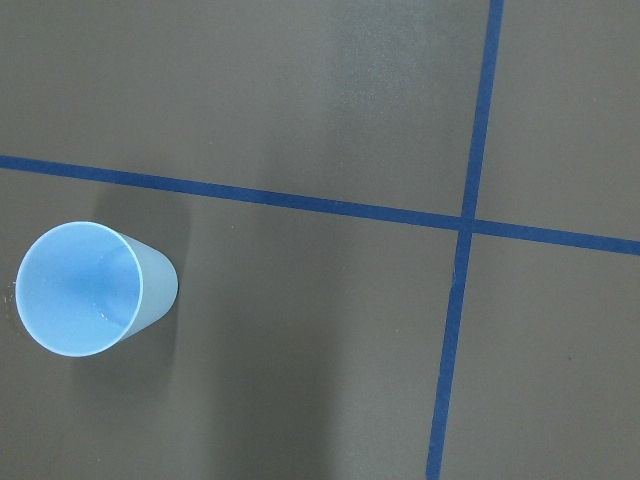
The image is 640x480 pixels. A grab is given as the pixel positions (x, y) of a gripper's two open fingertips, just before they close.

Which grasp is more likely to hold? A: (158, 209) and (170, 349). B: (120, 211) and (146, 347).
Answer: B

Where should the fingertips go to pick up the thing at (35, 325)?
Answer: [[125, 221], [136, 345]]

